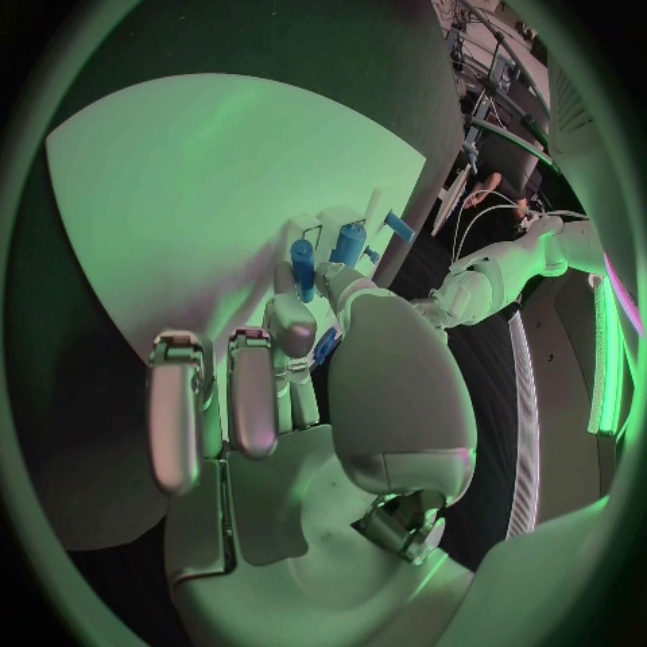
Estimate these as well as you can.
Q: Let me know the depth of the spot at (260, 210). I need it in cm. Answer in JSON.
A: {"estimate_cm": 9.2}
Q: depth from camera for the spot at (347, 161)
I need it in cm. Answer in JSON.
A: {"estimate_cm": 11.5}
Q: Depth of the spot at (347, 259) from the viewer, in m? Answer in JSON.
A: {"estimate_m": 0.146}
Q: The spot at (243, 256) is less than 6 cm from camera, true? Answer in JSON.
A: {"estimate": false}
